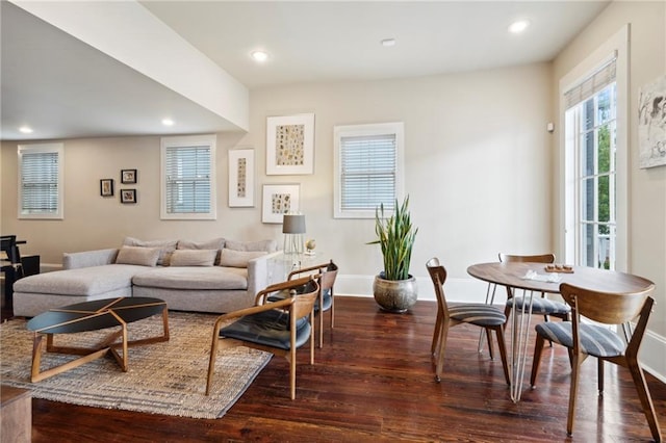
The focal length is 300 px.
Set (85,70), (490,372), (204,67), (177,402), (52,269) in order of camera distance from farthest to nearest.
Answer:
(52,269) > (204,67) > (85,70) > (490,372) > (177,402)

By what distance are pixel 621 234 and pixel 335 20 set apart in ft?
10.8

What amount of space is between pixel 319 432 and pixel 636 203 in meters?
2.99

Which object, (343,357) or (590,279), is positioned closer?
(590,279)

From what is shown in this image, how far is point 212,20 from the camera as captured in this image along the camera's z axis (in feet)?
9.80

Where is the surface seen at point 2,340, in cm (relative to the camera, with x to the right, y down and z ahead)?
(-305, 110, 277)

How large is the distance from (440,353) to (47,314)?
3.02m

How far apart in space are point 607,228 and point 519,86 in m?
2.11

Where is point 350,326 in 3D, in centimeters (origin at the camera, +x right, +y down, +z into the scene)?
(18, 112, 323)

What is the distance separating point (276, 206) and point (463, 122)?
9.68 ft

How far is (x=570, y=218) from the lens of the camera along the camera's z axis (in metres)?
3.56

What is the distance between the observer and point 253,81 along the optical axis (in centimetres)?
443

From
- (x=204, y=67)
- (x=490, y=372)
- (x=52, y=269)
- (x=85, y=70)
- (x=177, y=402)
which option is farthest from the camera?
(x=52, y=269)

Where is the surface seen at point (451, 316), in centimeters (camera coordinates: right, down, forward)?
(85, 69, 217)

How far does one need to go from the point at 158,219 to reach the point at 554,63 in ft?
20.3

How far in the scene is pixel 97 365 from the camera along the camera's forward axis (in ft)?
7.71

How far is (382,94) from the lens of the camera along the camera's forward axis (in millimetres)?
4340

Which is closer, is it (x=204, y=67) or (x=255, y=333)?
(x=255, y=333)

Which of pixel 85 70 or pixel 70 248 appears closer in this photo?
pixel 85 70

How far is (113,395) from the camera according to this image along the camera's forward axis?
1965 millimetres

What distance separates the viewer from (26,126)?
4539 mm

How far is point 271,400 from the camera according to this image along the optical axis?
1.91 metres

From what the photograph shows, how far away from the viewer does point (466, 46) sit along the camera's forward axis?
3482 millimetres
